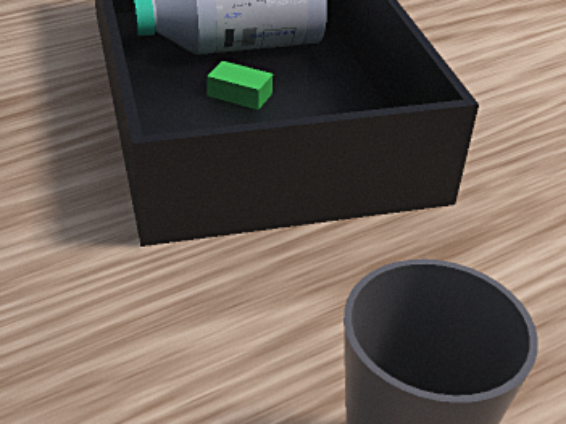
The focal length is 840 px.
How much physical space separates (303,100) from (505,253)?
0.637 ft

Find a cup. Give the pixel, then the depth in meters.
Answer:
(436, 352), 0.377 meters

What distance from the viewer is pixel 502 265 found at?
19.73 inches

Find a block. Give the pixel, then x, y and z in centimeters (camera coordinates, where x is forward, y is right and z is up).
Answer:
[239,84], at (60.3, -3.1, 9.1)

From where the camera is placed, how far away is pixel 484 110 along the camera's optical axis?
0.628 metres

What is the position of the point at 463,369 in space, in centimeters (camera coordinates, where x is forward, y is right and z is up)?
(37.2, 7.8, -6.9)

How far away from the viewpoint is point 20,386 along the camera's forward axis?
41.4cm

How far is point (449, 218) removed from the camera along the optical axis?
20.92 inches

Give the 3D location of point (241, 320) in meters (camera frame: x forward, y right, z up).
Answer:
(0.457, -0.023, -0.059)

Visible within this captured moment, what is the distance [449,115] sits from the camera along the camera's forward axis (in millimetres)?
493

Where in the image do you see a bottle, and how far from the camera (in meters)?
(237, 7), 0.627 meters

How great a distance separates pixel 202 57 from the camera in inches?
26.13

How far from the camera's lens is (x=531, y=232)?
0.525 meters

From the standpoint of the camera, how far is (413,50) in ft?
1.833
